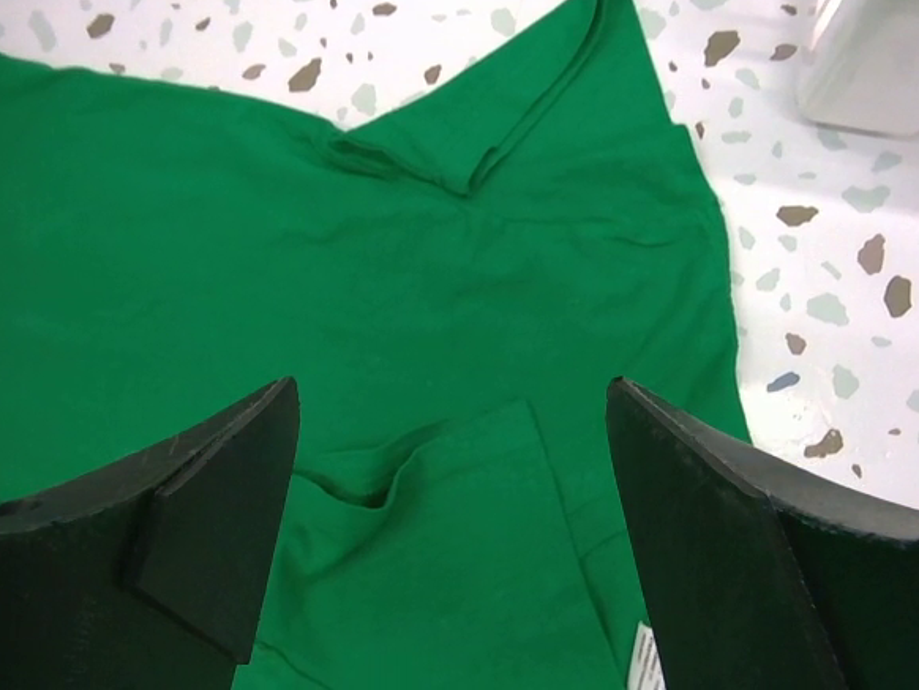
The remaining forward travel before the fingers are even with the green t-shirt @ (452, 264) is 14 centimeters.
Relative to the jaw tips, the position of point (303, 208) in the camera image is higher.
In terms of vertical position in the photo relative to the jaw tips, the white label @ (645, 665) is further down.
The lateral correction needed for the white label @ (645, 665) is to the right.
